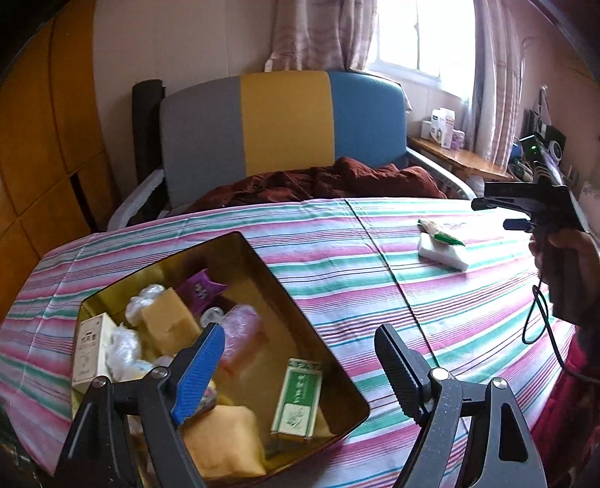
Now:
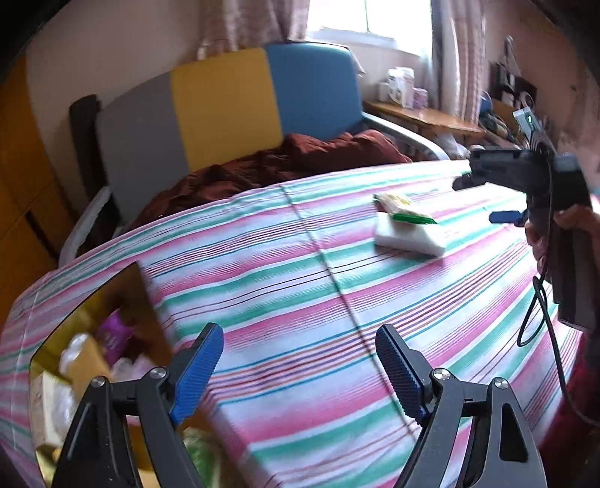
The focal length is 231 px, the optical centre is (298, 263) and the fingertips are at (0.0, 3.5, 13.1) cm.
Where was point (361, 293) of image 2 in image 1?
[411, 285]
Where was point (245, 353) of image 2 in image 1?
[327, 314]
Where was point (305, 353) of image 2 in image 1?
[373, 317]
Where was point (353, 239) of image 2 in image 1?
[404, 249]
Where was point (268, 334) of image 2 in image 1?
[345, 302]
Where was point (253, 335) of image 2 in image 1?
[333, 301]
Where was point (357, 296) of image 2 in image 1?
[408, 286]
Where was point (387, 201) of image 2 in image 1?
[429, 225]
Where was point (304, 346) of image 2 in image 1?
[372, 312]
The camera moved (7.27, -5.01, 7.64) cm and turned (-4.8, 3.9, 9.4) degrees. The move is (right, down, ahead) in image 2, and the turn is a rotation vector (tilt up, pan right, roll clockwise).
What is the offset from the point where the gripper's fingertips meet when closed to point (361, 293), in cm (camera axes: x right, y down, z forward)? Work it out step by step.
In image 1: (411, 285)
Lens distortion: small
With the camera's turn undone = (411, 285) rotated by (4.8, -3.9, -9.4) degrees = (392, 248)
Disparity in y = 248 - 293 = -45 px
Pixels from centre = 248 - 263 = -15 px
Depth = (focal length * move down - pixels from centre * move ahead) / disparity = (231 * (-5.01) - (-15) * 7.64) / (-45) = (-1157.31 - (-114.6)) / (-45) = -1042.71 / (-45) = 23.2 cm
Right of the camera: about 6.6 cm
Down from the camera: about 3.1 cm
Offset = (right, down, depth) - fingertips = (6.6, 3.1, 23.2) - (0.0, 3.5, 13.1) = (6.6, -0.4, 10.1) cm
Would closing now pinch that exact spot? no
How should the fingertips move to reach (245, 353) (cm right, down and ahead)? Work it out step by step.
In image 1: (327, 314)
Lens distortion: too large to triangulate
Depth: about 19.6 cm
Right of the camera: about -4.9 cm
Down from the camera: about 8.3 cm
Offset = (right, down, depth) - fingertips = (-4.9, 8.3, 19.6) - (0.0, 3.5, 13.1) = (-4.9, 4.8, 6.5) cm
Would closing now pinch that exact spot? no
